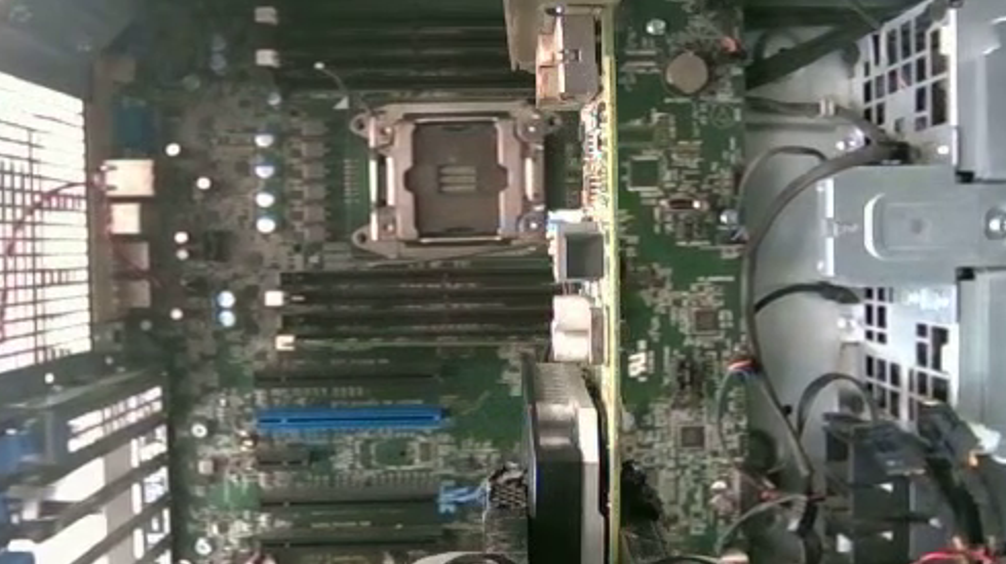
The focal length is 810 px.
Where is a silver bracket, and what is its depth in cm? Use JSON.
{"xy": [902, 226], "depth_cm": 32.5}
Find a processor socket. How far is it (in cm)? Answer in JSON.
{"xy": [456, 165], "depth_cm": 39.5}
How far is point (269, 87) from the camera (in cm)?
39.3
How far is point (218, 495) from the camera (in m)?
0.399
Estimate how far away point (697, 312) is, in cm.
40.3
